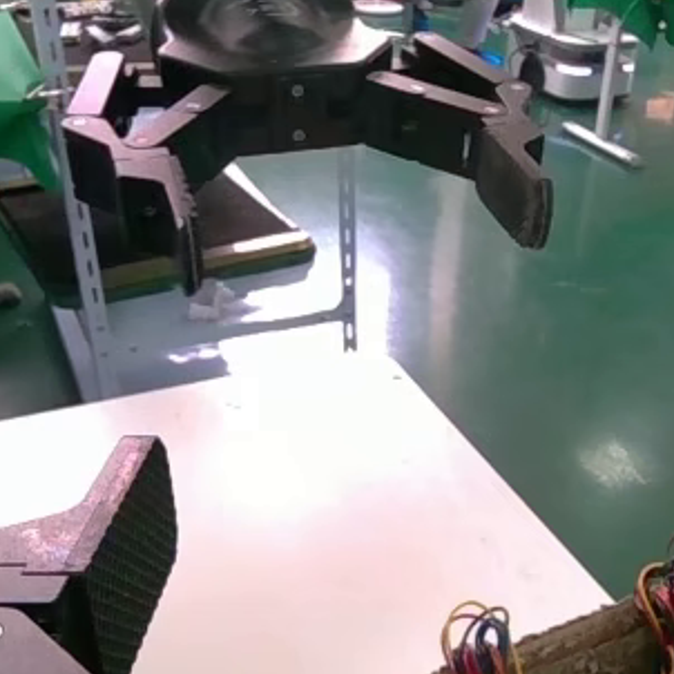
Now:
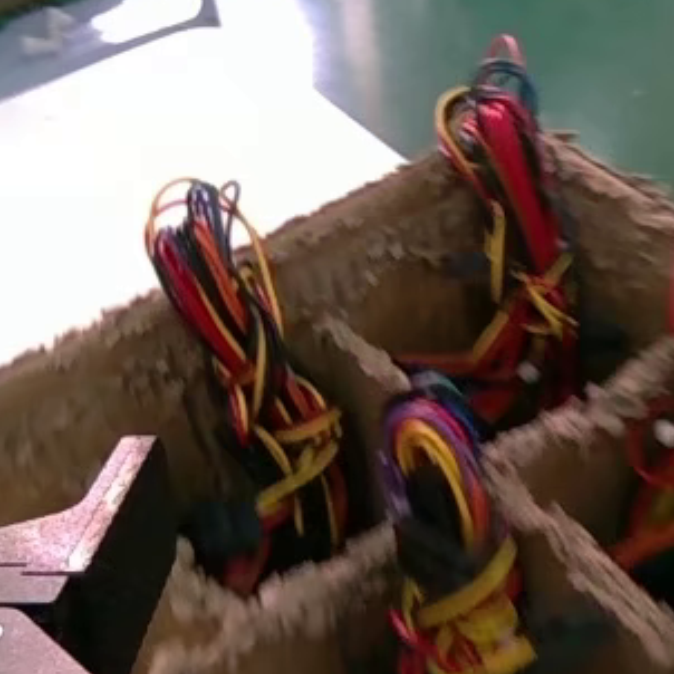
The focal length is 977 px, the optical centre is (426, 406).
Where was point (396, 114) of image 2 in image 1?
[476, 409]
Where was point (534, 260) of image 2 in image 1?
out of view
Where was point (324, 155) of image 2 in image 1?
[465, 491]
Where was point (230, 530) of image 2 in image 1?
out of view
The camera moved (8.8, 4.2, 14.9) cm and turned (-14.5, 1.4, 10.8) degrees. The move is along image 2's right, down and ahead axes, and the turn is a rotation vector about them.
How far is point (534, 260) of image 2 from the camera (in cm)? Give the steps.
In image 1: out of view, so can't triangulate
Estimated depth ≈ 31.4 cm
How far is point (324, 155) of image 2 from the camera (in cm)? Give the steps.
In image 1: (465, 491)
Lens distortion: small
Corrected for the turn = (465, 491) rotated by (14.5, -1.4, -10.8) degrees = (433, 237)
Parallax in x = 433 − 324 = 109 px
Pixels from centre = 433 − 426 = 7 px
Depth = (focal length × move right − pixels from centre × move ahead) ÷ parallax = (977 × 8.8 − 7 × 14.9) ÷ 109 = (8597.6 − 104.3) ÷ 109 = 8493.3 ÷ 109 = 77.9 cm
